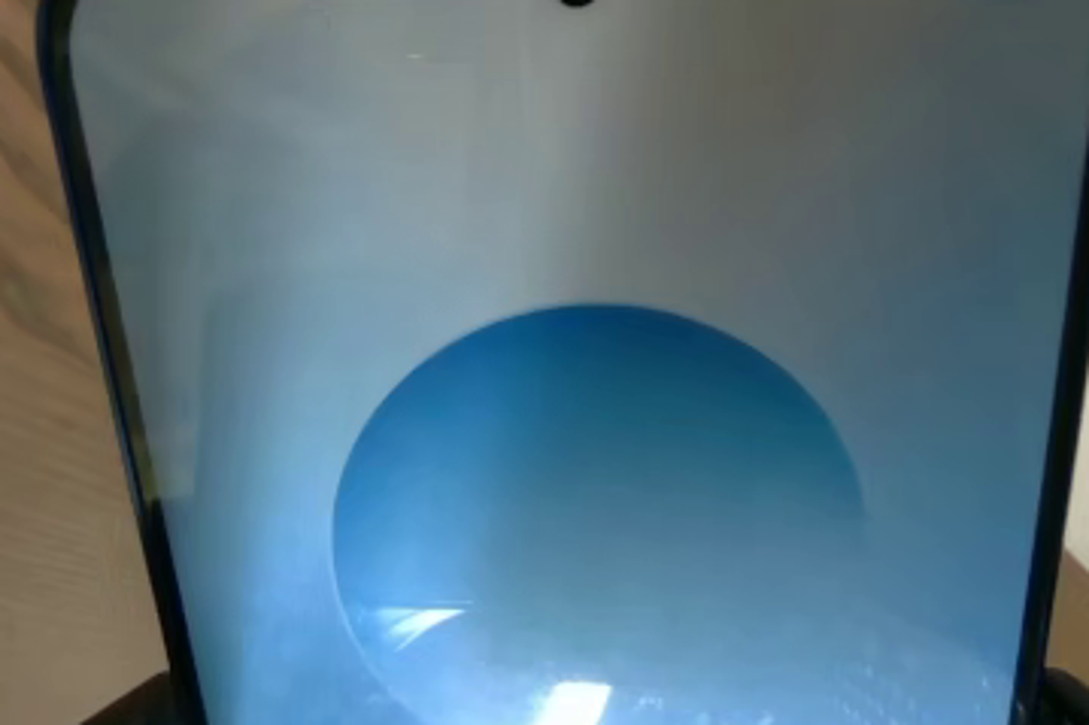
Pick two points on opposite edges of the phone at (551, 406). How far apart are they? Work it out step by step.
True size ~ 7.6 cm
Endpoints: (116, 411), (1078, 402)
Size in the image = sqrt((1078 - 116)**2 + (411 - 402)**2) = 962 px
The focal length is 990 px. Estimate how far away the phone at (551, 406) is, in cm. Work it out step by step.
Depth = focal length * true size / size in the image = 990 * 7.6 / 962 = 7.8 cm
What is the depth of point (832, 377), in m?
0.076
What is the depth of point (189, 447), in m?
0.081
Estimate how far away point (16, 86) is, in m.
0.171
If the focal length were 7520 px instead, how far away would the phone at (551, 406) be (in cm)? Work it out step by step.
Depth = focal length * true size / size in the image = 7520 * 7.6 / 962 = 59.4 cm
